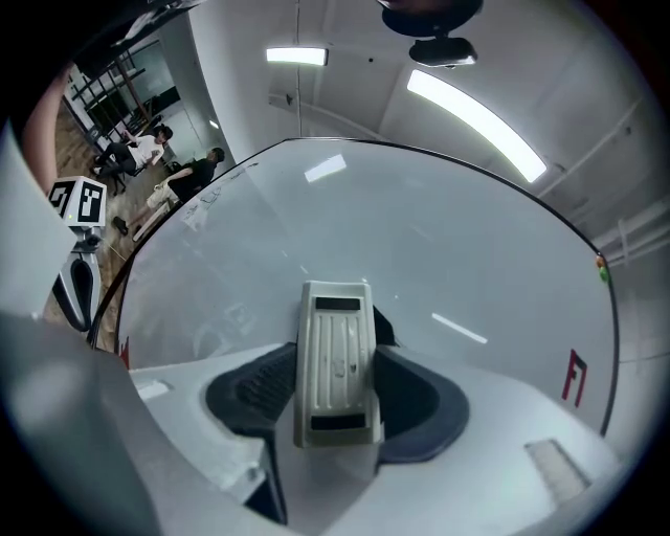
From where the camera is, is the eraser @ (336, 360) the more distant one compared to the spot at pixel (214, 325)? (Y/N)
N.
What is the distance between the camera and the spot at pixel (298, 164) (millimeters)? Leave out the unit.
381
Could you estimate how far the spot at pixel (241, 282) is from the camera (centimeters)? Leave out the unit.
19
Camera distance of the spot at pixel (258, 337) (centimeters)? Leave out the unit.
14
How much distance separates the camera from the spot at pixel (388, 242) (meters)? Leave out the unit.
0.18
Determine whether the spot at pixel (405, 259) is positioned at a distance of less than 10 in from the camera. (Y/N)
Y.
